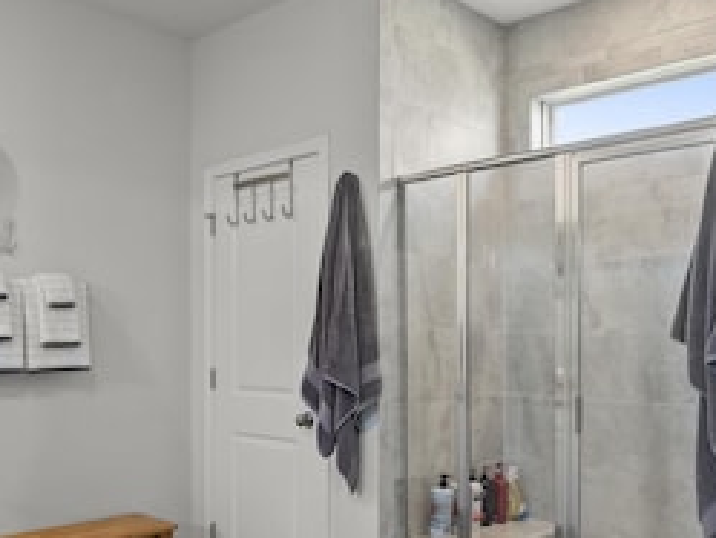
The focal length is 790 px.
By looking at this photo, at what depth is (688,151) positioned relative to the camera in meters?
2.72

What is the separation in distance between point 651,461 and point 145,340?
2.23m

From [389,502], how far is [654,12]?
2.26 m

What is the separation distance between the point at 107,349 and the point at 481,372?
1657 mm

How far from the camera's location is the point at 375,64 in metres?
3.13

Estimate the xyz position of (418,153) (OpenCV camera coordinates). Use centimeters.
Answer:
(24, -48, 326)

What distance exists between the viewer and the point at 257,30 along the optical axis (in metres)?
3.61

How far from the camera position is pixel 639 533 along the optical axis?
9.84ft

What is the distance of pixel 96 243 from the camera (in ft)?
11.5

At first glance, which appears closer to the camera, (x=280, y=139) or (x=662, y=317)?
(x=662, y=317)

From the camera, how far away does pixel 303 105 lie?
339 centimetres

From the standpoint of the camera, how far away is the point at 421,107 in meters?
3.29

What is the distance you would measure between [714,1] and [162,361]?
111 inches

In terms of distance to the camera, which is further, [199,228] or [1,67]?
[199,228]

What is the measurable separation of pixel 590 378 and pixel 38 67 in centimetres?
259

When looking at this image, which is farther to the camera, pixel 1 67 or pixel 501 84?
pixel 501 84

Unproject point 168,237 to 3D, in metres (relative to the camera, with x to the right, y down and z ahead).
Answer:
(-0.92, -0.15, 3.78)

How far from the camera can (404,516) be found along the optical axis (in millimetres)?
3152

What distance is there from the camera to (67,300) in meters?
3.22

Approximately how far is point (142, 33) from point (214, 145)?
63 cm

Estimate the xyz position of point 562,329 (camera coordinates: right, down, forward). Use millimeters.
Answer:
(745, 219, 2931)
